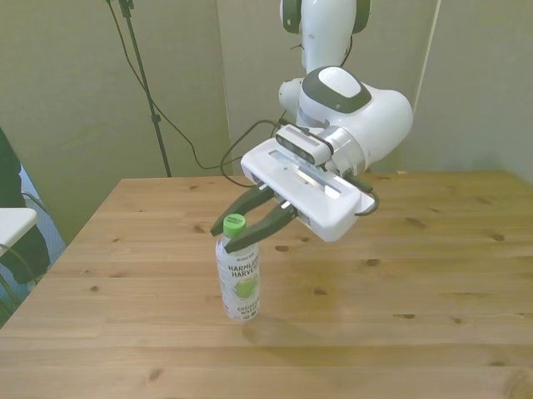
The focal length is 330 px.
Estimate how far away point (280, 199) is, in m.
0.47
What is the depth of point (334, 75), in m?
0.49
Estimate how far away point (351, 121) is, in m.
0.47
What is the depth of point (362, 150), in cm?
45.0
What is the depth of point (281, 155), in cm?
49.1
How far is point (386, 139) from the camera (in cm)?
46.5
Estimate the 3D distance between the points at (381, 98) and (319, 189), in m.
0.18
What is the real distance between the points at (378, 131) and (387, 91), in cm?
8.2
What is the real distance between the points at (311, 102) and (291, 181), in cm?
13.2
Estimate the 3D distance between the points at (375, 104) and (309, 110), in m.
0.10
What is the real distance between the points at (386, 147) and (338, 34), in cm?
27.2
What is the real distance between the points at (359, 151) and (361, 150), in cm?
0.5
